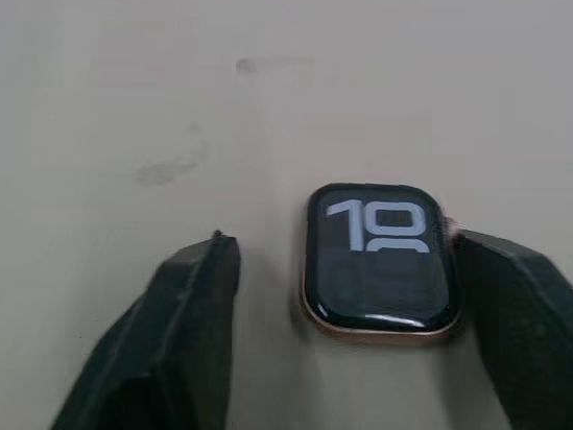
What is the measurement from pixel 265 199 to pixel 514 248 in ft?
0.209

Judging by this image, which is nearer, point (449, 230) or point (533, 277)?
point (533, 277)

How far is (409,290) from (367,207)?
2.3 cm

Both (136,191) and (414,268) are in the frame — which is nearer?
(414,268)

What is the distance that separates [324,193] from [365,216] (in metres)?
0.012

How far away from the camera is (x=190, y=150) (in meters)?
0.128

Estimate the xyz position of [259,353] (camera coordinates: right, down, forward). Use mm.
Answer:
(-6, 32, 95)

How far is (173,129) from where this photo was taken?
132 mm

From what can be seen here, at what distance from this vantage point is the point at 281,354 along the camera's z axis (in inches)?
3.71

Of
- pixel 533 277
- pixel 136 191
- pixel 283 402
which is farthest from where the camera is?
pixel 136 191

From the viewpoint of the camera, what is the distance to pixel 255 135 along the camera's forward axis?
0.130m

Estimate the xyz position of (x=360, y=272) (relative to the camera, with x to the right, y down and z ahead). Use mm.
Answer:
(17, 13, 93)

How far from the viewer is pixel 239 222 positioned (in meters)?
0.113

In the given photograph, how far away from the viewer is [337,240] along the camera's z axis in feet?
0.319

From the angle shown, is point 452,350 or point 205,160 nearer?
point 452,350

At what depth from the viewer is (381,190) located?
104 millimetres

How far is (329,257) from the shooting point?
0.095 meters

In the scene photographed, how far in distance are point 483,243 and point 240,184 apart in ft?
0.219

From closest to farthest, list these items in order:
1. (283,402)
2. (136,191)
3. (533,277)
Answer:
(533,277) → (283,402) → (136,191)

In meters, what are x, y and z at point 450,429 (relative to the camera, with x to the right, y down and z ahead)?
(0.034, 0.045, 0.086)

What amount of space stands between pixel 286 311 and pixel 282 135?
57 millimetres

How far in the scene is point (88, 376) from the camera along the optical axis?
2.47 inches

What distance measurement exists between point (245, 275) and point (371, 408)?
0.138 ft
